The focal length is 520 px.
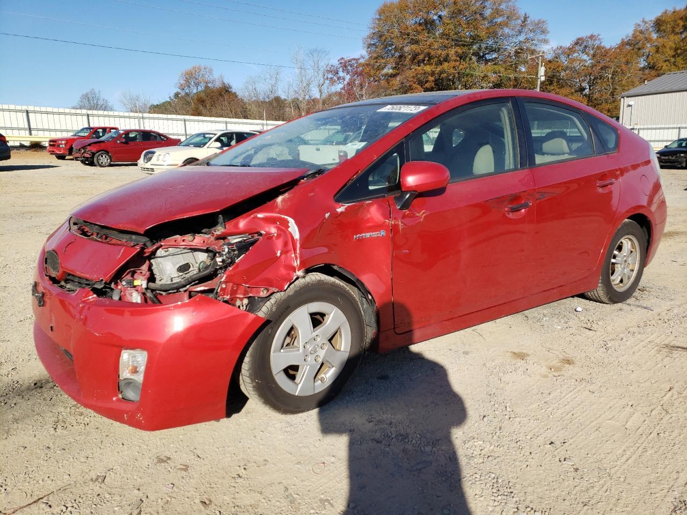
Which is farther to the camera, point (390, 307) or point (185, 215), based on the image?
point (390, 307)

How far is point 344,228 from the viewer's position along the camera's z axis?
2727 millimetres

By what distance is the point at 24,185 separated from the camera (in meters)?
13.8

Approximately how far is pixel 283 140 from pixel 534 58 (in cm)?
4736

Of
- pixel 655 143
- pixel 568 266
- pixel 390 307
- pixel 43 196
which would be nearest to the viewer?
pixel 390 307

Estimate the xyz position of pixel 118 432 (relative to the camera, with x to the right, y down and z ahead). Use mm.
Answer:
(-1160, 900, 2672)

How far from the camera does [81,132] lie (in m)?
25.5

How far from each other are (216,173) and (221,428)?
1.47m

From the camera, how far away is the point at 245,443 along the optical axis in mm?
2561

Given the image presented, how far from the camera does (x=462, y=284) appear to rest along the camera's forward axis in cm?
321

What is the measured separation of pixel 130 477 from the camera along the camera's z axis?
2.31 metres

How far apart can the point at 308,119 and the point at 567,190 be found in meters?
1.96

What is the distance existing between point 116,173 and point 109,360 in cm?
1837

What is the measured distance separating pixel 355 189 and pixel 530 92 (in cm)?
180

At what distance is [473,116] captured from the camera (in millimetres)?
3426

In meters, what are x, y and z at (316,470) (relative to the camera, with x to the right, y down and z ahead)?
(-0.12, 0.97, 2.36)

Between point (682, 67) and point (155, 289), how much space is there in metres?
69.4

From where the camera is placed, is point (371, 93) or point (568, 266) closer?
point (568, 266)

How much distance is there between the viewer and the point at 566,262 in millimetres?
3787

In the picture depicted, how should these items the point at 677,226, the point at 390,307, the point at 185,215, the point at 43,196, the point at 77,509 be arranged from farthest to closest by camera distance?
the point at 43,196 > the point at 677,226 > the point at 390,307 > the point at 185,215 > the point at 77,509

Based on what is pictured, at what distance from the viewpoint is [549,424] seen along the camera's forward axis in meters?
2.73

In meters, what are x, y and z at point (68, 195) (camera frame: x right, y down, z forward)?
(-6.34, -1.43, 11.98)
